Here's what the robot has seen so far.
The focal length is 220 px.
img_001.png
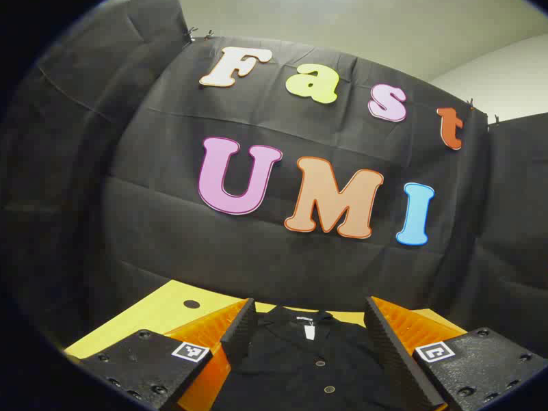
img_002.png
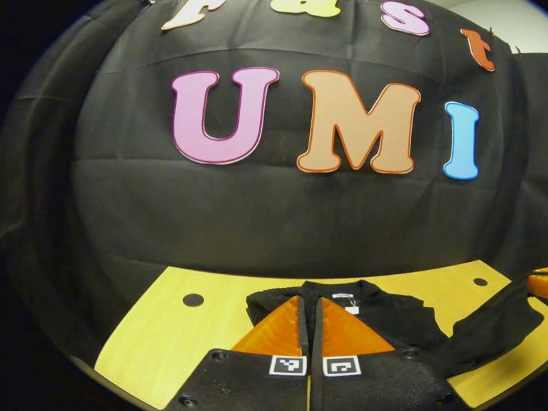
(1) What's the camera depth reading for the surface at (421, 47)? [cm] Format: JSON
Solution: {"estimate_cm": 36.1}
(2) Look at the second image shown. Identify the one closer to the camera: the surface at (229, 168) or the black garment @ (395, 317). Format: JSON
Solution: {"estimate": "black garment @ (395, 317)"}
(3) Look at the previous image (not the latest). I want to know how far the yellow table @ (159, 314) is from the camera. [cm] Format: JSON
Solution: {"estimate_cm": 46.3}
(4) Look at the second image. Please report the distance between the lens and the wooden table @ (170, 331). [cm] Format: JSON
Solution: {"estimate_cm": 32.2}
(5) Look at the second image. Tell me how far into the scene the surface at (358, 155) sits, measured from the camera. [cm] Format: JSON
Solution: {"estimate_cm": 49.6}
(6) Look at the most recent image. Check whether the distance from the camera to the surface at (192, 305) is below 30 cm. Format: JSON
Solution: {"estimate": false}
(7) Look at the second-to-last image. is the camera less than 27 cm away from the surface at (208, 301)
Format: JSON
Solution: {"estimate": false}
